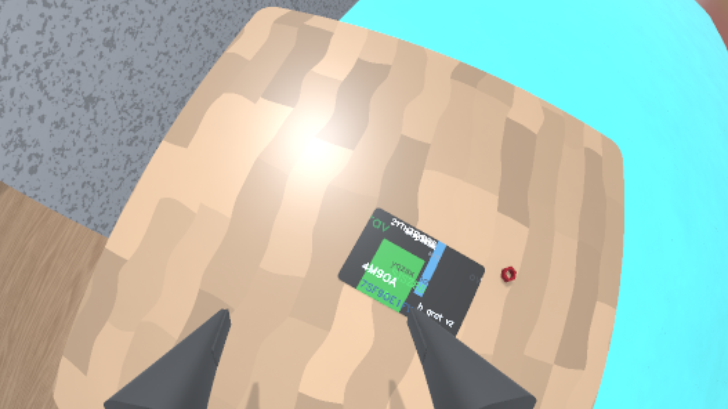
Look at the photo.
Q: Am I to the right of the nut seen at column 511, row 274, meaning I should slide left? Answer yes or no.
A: no
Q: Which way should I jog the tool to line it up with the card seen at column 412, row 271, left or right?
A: right
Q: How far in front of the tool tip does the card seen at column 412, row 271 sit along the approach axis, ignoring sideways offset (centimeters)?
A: 6.6 cm
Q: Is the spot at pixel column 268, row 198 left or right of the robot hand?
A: left
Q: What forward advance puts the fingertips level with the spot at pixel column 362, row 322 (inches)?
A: 1.9 in
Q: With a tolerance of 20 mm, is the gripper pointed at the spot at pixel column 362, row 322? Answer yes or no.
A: no
